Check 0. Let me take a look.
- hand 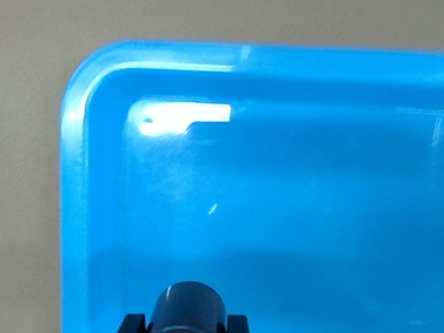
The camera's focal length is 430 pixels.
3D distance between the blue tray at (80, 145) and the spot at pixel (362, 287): 0.168 m.
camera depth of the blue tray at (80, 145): 0.207 m.
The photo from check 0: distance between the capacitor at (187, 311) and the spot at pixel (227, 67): 0.110 m.
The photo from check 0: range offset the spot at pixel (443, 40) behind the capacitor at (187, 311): 0.075 m.
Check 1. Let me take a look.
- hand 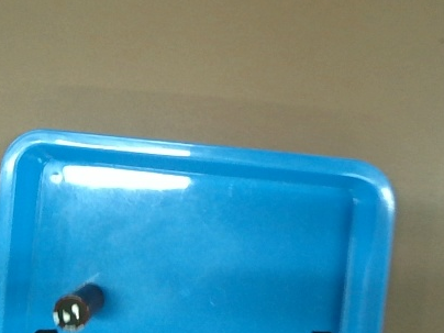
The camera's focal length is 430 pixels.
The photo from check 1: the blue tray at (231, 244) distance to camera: 0.382 m.
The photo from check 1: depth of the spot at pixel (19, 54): 0.392 m.
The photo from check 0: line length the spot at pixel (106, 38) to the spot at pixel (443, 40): 0.174 m.
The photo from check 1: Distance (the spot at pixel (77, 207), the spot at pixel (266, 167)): 0.175 m.
